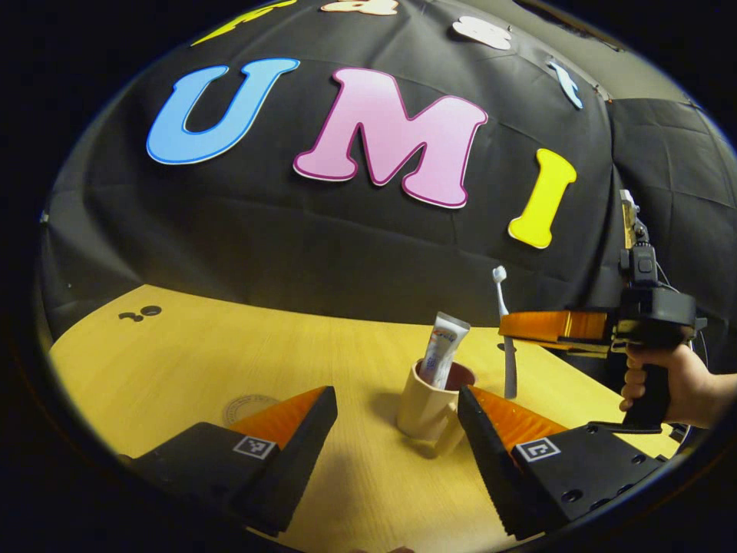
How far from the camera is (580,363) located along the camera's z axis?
0.55 meters

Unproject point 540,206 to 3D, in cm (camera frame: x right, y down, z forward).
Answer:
(43.4, -21.4, 49.8)

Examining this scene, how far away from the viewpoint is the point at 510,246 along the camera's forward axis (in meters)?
0.53

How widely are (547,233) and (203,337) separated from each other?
83.7cm

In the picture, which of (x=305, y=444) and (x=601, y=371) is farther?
(x=601, y=371)

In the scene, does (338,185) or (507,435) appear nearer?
(507,435)

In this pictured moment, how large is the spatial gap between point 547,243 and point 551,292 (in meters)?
0.19

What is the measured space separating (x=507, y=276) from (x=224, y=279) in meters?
0.68

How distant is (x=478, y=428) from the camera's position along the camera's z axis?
3.51 inches

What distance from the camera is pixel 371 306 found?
55.4 cm

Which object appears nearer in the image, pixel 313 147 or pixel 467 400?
pixel 467 400

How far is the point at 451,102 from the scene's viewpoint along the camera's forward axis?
0.38 m

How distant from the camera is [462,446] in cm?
23.1

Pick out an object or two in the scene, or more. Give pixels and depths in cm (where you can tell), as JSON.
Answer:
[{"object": "wooden table", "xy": [179, 346]}, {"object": "round cork coaster", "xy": [248, 407], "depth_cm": 25.0}, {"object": "beige cup", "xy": [426, 405], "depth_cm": 22.7}, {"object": "white toothpaste tube", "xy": [442, 355], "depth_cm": 24.1}, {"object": "pale blue toothbrush", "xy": [510, 369]}]

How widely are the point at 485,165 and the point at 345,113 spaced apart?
32.1cm

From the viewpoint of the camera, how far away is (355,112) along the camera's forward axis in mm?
369

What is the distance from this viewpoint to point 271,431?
0.09m

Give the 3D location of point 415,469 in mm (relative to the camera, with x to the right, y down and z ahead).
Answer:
(44, 255, 197)
